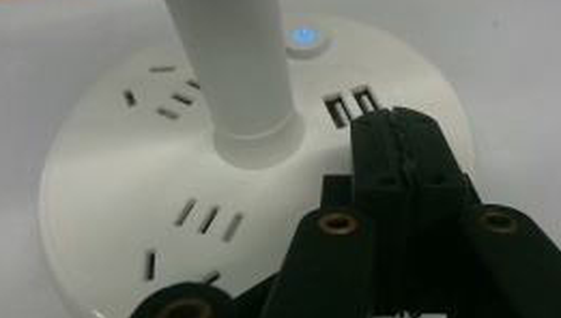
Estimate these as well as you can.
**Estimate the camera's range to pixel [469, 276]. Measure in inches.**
2.6 inches

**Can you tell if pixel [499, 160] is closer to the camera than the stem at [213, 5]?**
No

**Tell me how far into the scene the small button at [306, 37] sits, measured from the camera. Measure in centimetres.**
14.8 centimetres

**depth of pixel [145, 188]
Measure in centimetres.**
12.3 centimetres

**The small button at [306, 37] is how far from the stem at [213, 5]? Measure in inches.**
2.6 inches

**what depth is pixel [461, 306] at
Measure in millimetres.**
72 millimetres

